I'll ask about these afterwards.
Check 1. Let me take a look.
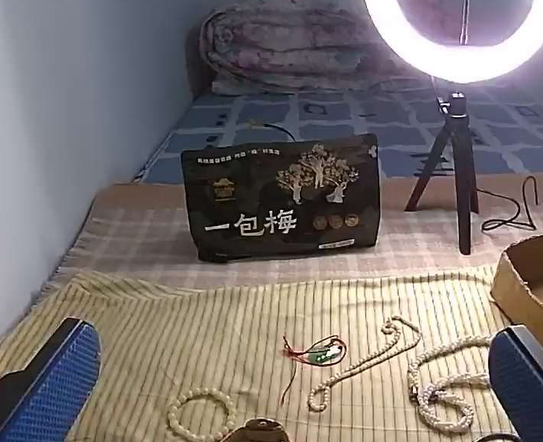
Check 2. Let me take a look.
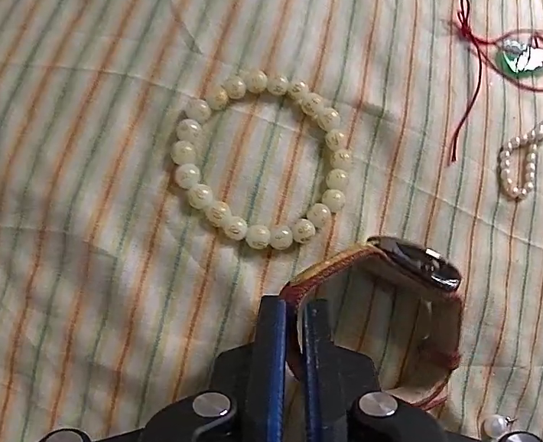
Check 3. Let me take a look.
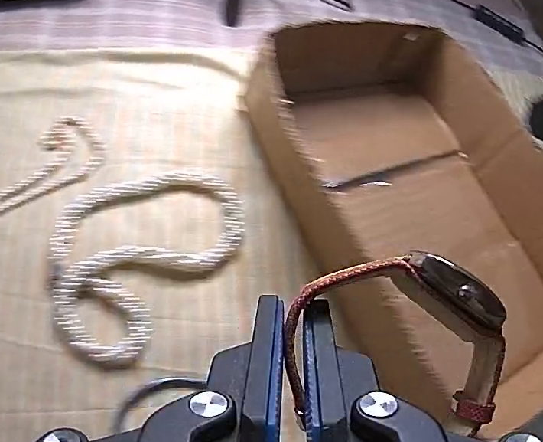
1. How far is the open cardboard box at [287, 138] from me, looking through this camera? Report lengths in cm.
The camera is separated from the open cardboard box at [287, 138] by 24.3 cm.
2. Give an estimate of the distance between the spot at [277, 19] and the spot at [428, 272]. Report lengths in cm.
As the crow flies, the spot at [277, 19] to the spot at [428, 272] is 33.3 cm.
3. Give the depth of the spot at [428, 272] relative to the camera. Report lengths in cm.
From the lens, the spot at [428, 272] is about 11.7 cm away.
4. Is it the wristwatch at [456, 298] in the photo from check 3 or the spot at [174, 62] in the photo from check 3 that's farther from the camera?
Of the two, the wristwatch at [456, 298] in the photo from check 3 and the spot at [174, 62] in the photo from check 3, the farther is the spot at [174, 62] in the photo from check 3.
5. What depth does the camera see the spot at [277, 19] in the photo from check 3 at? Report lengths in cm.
From the look of it, the spot at [277, 19] in the photo from check 3 is 38.9 cm from the camera.
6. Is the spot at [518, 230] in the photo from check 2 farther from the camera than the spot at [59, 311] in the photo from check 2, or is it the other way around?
Comparing the spot at [59, 311] in the photo from check 2 and the spot at [518, 230] in the photo from check 2, the more distant object is the spot at [518, 230] in the photo from check 2.
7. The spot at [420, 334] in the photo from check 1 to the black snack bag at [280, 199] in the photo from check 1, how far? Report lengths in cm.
Going straight from the spot at [420, 334] in the photo from check 1 to the black snack bag at [280, 199] in the photo from check 1 covers 23.0 cm.
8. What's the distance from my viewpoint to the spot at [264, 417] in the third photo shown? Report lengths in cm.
The distance between the camera and the spot at [264, 417] in the third photo shown comes out to 7.7 cm.
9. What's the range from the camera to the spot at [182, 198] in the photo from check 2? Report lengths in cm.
The distance between the lens and the spot at [182, 198] in the photo from check 2 is 14.9 cm.
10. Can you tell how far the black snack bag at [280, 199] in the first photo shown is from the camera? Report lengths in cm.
The estimated depth of the black snack bag at [280, 199] in the first photo shown from the camera is 57.0 cm.
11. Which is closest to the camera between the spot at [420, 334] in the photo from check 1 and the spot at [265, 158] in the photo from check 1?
Comparing the spot at [420, 334] in the photo from check 1 with the spot at [265, 158] in the photo from check 1, the nearer to the camera is the spot at [420, 334] in the photo from check 1.
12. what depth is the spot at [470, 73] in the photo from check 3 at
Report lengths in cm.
The camera is separated from the spot at [470, 73] in the photo from check 3 by 32.5 cm.
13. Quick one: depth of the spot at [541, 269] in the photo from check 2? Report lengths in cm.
The distance between the lens and the spot at [541, 269] in the photo from check 2 is 16.6 cm.
